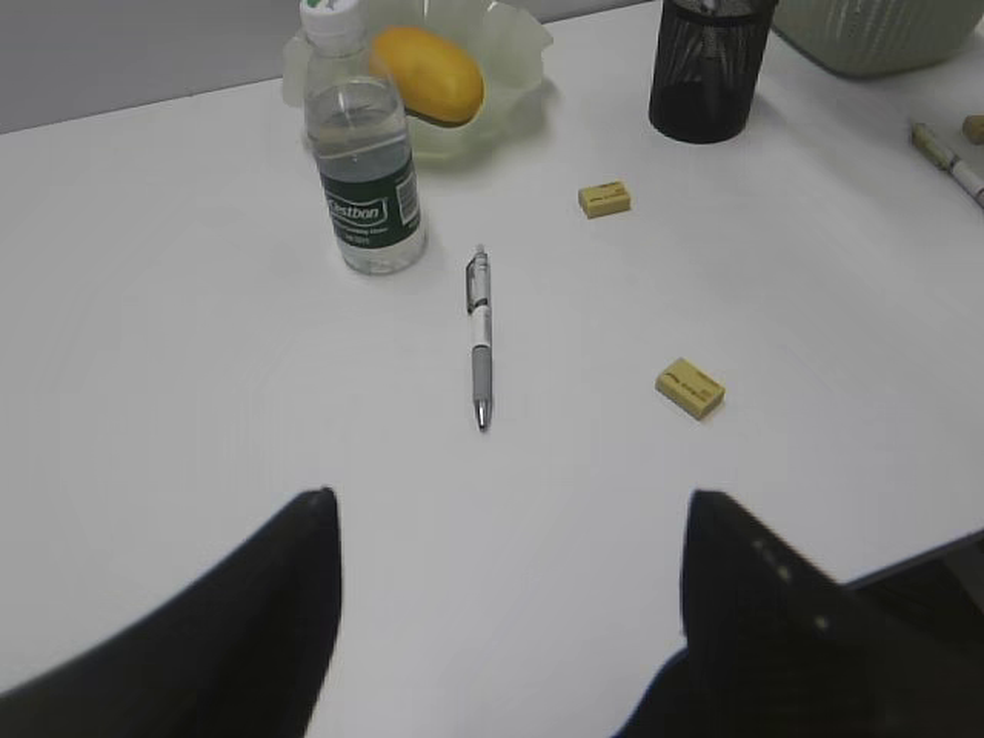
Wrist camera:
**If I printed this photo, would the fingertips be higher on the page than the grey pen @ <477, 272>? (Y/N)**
N.

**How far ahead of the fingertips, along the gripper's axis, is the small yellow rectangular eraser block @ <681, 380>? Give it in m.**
Around 0.291 meters.

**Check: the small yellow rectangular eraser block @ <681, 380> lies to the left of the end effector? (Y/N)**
N.

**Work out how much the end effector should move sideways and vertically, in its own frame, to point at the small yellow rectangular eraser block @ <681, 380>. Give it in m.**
0.102 meters to the right, 0.101 meters down.

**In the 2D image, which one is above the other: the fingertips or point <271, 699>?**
The fingertips.

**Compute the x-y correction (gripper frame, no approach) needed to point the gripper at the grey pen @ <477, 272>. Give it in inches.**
0.6 inches to the left, 2.4 inches down.

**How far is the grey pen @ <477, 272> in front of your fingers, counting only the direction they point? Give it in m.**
Around 0.374 meters.

